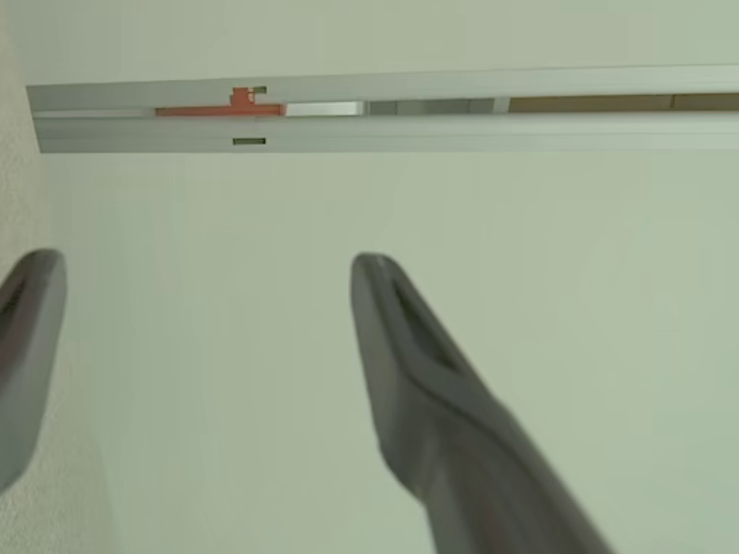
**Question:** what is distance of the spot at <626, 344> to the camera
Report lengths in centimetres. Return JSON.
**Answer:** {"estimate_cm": 98.9}

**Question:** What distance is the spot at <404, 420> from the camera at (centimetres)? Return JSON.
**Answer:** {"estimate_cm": 8.9}

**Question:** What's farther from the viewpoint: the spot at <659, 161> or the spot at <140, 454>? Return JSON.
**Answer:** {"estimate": "spot at <140, 454>"}

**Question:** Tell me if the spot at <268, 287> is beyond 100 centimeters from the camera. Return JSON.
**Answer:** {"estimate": false}

